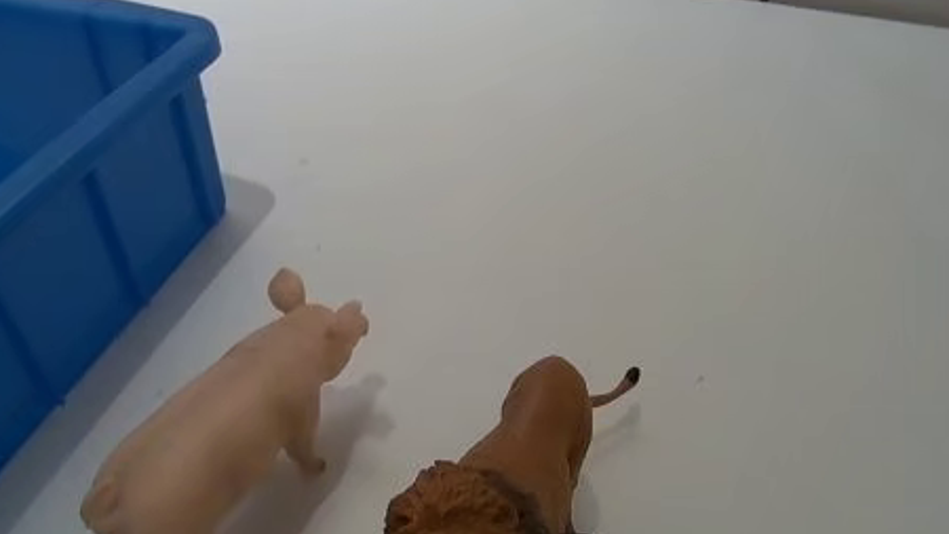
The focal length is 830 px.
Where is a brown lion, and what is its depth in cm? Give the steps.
Pixel: (511, 482)
Endpoints: (419, 474), (563, 533)
Size in pixels = sqrt((563 - 419)^2 + (533 - 474)^2) = 156 px
True size ≈ 3.1 cm
Depth = focal length * true size / size in pixels = 830 * 3.1 / 156 = 16.5 cm
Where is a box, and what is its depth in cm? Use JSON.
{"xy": [17, 7], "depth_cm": 29.2}
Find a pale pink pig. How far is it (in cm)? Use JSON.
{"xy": [214, 450], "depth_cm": 18.9}
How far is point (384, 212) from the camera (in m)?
0.33
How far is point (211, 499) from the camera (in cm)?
18.9
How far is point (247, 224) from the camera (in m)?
0.32
